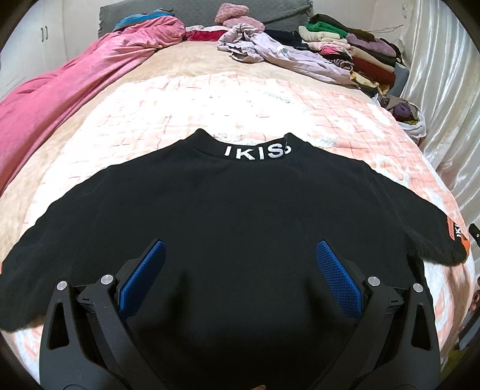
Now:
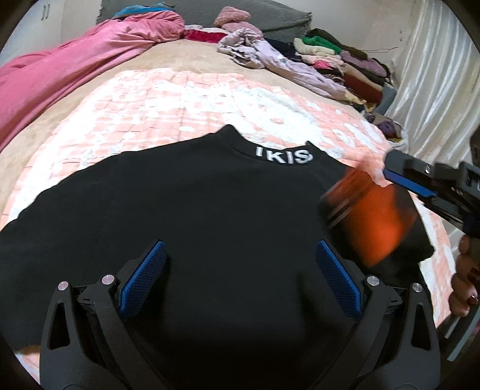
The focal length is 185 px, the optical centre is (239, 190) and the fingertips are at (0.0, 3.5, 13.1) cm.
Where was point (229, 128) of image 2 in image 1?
[200, 132]
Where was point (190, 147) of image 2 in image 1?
[162, 155]
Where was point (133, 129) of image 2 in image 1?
[124, 142]
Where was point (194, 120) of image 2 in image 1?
[176, 127]
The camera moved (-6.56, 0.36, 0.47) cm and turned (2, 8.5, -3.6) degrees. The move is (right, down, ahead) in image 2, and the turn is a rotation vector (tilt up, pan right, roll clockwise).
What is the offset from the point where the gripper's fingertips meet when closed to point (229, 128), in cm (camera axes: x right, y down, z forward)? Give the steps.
In image 1: (200, 132)
Lens distortion: small
Without the rotation = (200, 132) rotated by (-2, -8.5, 3.6) degrees = (175, 133)
Shift in x = 175 − 229 = -54 px
Pixels from centre = 175 − 239 = -64 px
Depth = (focal length × move right − pixels from centre × move ahead) / shift = (185 × (-6.56) − (-64) × 0.47) / (-54) = (-1213.6 − (-30.08)) / (-54) = -1183.52 / (-54) = 21.9 cm
Right of the camera ≈ -1.3 cm
Down from the camera ≈ -7.7 cm
From the fingertips = (right, down, depth) − fingertips = (-1.3, -7.7, 21.9) − (0.0, 3.5, 13.1) = (-1.3, -11.2, 8.8) cm
Is that point where the fingertips would close? no
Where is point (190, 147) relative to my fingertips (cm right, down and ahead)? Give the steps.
In image 1: (162, 155)
Lens distortion: too large to triangulate
Estimated depth ≈ 18.0 cm
Right of the camera ≈ -5.1 cm
Down from the camera ≈ -4.4 cm
From the fingertips = (right, down, depth) − fingertips = (-5.1, -4.4, 18.0) − (0.0, 3.5, 13.1) = (-5.1, -7.9, 4.9) cm
Is that point where the fingertips would close? no
